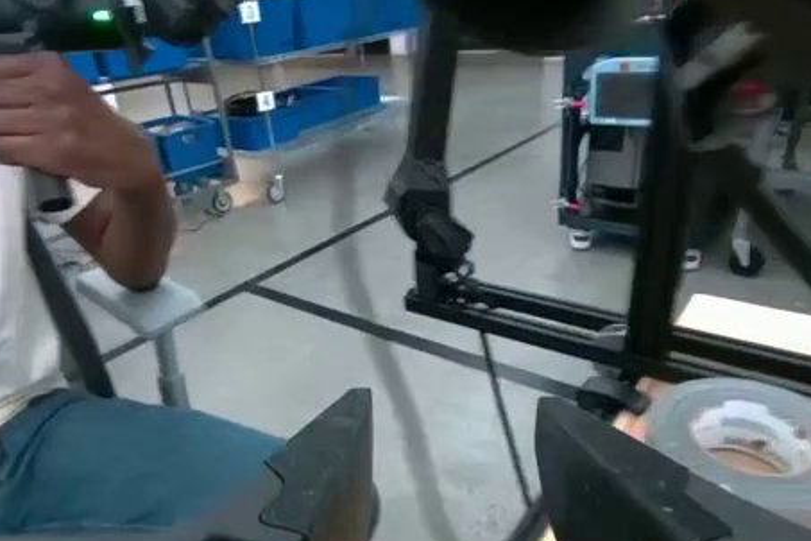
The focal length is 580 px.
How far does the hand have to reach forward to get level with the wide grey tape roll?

28.2 centimetres or so.

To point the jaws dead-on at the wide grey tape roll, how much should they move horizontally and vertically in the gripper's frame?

Jog 24.5 centimetres to the right and 16.4 centimetres down.

